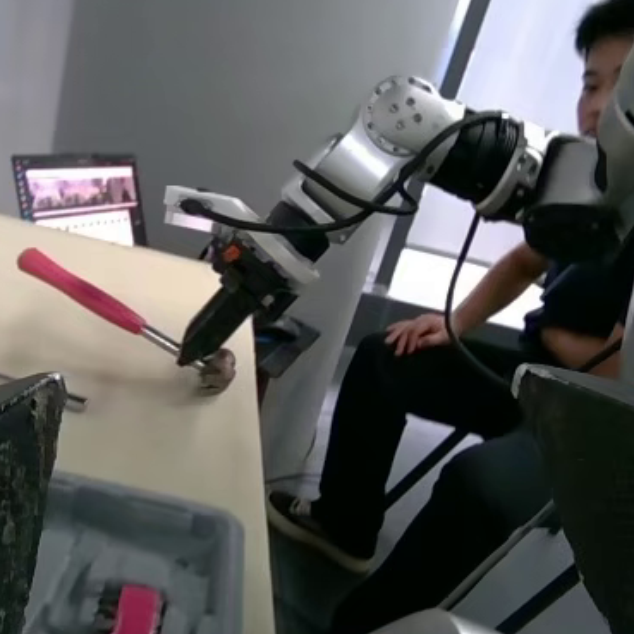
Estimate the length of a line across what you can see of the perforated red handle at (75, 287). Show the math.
Physical size: about 10.4 cm
Edge pixels: (20, 255), (143, 327)
Size in pixels = sqrt((143 - 20)^2 + (327 - 255)^2) = 143 px
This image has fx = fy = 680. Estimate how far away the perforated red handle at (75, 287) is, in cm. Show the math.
Distance = focal length * physical size / size in pixels = 680 * 10.4 / 143 = 49.5 cm
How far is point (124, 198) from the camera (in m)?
1.159
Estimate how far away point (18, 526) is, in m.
0.083
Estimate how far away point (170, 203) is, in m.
0.451
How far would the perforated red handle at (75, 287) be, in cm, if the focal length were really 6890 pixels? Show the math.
Distance = focal length * physical size / size in pixels = 6890 * 10.4 / 143 = 501.1 cm
